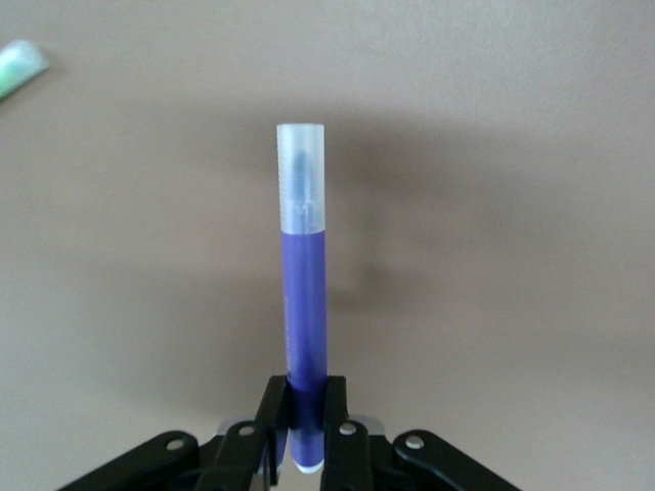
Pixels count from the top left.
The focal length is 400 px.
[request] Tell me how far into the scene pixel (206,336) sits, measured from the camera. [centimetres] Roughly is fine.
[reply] Pixel (206,336) appears at a camera distance of 29 centimetres.
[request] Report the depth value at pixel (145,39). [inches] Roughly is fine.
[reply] Seen from the camera, pixel (145,39) lies at a depth of 8 inches.
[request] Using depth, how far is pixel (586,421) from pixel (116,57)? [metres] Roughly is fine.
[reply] distance from pixel (586,421) to pixel (116,57) is roughly 0.38 metres
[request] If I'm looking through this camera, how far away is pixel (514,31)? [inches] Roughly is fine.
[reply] In this image, the depth of pixel (514,31) is roughly 7 inches.
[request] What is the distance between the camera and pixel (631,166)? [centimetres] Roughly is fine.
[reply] Pixel (631,166) lies at roughly 20 centimetres from the camera.
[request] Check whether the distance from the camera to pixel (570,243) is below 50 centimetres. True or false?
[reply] true
